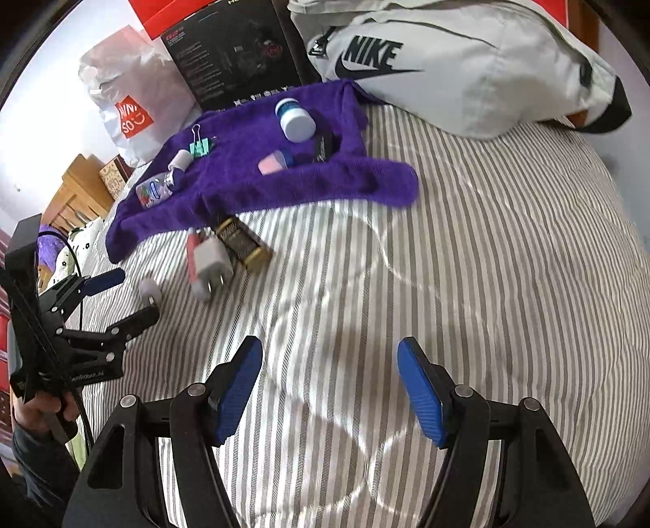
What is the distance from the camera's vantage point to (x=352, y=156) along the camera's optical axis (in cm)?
17.4

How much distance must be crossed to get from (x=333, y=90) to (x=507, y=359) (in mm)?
351

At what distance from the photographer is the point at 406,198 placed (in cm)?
17.7

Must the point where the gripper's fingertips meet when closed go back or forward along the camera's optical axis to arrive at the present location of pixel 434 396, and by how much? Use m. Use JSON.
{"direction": "back", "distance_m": 0.058}

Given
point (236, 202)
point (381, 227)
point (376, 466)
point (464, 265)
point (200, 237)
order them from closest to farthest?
1. point (376, 466)
2. point (464, 265)
3. point (381, 227)
4. point (236, 202)
5. point (200, 237)

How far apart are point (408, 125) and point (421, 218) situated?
0.476ft

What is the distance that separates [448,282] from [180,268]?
244 mm

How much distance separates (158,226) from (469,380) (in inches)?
13.28

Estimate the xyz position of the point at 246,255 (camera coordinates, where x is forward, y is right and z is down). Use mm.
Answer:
(194, -68, -17)

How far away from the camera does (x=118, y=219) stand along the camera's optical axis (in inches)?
9.69

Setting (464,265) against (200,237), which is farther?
(200,237)

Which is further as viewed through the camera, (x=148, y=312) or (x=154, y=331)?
(x=154, y=331)

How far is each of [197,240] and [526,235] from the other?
0.972 feet

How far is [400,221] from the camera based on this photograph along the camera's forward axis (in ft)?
0.610

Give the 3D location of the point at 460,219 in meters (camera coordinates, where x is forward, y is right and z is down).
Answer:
(0.175, 0.103, -0.045)

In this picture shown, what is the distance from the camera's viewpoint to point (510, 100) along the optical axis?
0.148m

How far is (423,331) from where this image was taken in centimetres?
14.6

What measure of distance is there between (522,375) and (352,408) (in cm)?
11.3

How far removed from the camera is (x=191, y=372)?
0.168 meters

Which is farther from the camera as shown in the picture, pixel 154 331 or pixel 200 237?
pixel 200 237

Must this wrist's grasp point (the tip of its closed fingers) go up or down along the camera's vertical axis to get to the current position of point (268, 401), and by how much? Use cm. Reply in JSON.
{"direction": "down", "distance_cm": 4.6}

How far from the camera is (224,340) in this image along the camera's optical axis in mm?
174

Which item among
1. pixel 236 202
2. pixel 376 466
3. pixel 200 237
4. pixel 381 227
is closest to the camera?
pixel 376 466

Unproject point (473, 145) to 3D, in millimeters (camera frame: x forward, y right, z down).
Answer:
(211, 155, -142)

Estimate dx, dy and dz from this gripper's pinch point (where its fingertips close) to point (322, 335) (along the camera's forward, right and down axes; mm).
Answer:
(31, -6, 2)

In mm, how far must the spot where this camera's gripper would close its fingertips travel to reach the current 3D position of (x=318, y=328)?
35

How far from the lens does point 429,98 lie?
0.201 m
